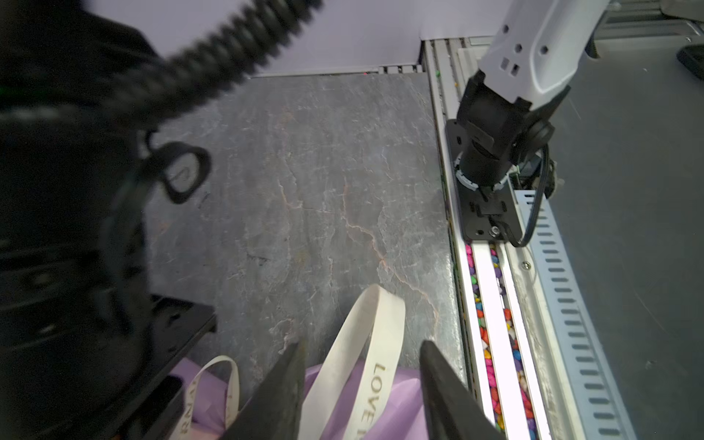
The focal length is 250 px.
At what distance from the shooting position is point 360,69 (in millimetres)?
548

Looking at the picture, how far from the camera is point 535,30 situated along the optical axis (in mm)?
177

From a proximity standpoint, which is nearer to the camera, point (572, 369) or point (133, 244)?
point (133, 244)

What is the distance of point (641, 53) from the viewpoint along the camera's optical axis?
446mm

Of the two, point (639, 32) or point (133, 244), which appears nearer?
point (133, 244)

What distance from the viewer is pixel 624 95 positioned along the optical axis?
40.4 centimetres

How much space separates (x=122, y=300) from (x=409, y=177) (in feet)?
1.096

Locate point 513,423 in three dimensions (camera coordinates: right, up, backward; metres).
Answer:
(0.149, -0.186, -0.237)

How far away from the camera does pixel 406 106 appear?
16.94 inches

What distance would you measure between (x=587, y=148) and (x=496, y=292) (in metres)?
0.262

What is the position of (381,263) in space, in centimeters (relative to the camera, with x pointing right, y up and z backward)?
(3.1, -5.5, -31.1)

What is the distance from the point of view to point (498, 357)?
26.2 centimetres

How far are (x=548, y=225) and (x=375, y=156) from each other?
0.247m

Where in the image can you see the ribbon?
(380, 304)

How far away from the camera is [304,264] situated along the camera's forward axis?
0.317 meters

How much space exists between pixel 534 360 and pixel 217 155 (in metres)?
0.503

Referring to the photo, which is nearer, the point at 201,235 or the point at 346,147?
the point at 201,235

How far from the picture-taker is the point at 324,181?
372 millimetres
